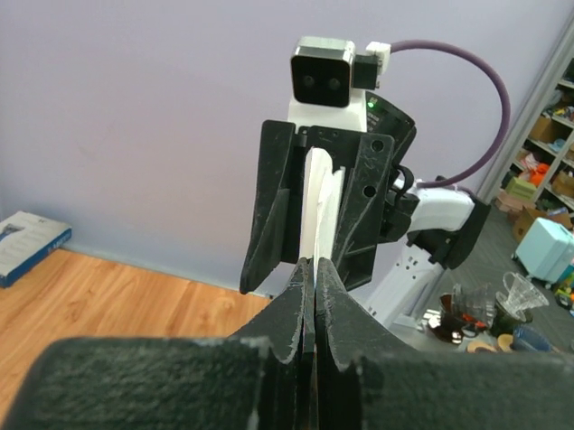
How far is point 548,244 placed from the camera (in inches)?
123.06

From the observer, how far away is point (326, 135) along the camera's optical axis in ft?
0.884

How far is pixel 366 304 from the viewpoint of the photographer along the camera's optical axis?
657 millimetres

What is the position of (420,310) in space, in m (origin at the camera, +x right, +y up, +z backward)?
(0.332, -0.237, -0.943)

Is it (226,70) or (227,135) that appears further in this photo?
(227,135)

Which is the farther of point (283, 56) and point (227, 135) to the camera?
point (227, 135)

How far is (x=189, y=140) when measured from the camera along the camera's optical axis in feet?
2.684

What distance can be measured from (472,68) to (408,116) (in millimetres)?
494

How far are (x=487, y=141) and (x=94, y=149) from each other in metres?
0.811

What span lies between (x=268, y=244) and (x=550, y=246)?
11.945 ft

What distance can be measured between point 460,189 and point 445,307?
0.479 m

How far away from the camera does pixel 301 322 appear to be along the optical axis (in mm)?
88

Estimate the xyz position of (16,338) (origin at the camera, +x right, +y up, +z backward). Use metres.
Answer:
(-0.435, -0.200, -0.659)

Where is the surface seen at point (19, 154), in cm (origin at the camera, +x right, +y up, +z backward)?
(-55.0, 12.4, -84.7)

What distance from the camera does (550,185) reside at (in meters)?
4.497

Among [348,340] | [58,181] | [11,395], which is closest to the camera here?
[348,340]

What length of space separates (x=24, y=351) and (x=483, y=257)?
11.659 ft

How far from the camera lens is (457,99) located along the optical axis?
742 mm

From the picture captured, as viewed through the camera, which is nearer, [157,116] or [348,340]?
[348,340]

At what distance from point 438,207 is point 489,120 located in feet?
1.282

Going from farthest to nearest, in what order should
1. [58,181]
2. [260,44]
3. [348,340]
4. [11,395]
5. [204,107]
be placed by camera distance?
1. [58,181]
2. [204,107]
3. [260,44]
4. [11,395]
5. [348,340]

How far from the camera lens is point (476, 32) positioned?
2.261ft

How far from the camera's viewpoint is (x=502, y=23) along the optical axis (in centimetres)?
67.8
